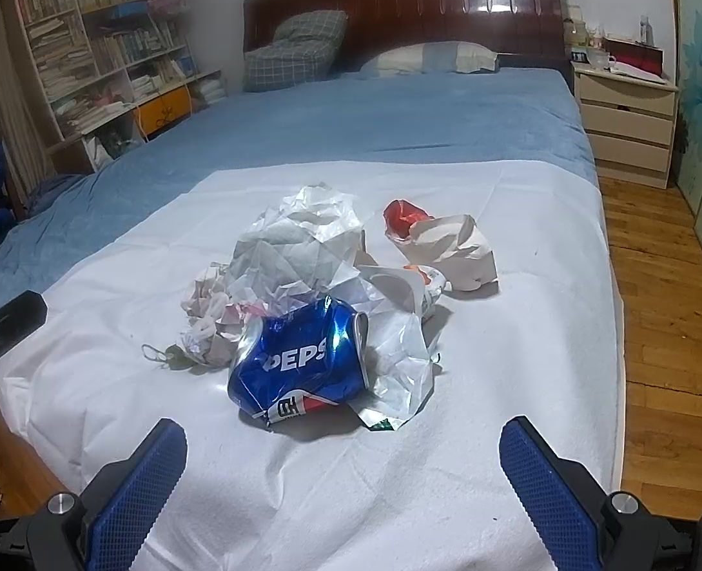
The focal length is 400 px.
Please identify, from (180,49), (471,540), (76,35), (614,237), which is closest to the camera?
(471,540)

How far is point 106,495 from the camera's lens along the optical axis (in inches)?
2.46

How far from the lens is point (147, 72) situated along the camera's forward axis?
210.8 centimetres

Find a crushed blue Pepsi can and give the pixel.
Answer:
(301, 363)

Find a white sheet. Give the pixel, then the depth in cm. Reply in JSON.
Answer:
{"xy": [343, 482], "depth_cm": 19.4}

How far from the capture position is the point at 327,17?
1.765 meters

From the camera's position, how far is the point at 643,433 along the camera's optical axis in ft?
2.076

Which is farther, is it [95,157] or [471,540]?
[95,157]

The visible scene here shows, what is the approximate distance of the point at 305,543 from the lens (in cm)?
16.8

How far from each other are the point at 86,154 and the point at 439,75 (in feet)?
6.088

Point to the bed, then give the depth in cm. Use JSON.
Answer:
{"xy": [407, 128], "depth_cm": 88.6}

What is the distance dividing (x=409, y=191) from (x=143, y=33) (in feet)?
8.627

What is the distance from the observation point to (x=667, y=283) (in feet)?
3.103

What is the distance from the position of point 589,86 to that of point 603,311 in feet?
5.105

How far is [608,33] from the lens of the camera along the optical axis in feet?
4.365

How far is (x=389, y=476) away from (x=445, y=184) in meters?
0.440

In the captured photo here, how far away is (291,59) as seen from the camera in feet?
5.729

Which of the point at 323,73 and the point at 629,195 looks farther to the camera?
the point at 323,73

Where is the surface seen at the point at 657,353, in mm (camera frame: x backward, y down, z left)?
(-774, 165, -788)

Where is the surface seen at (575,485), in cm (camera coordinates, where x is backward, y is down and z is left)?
(-6.9, 4.4, -5.0)
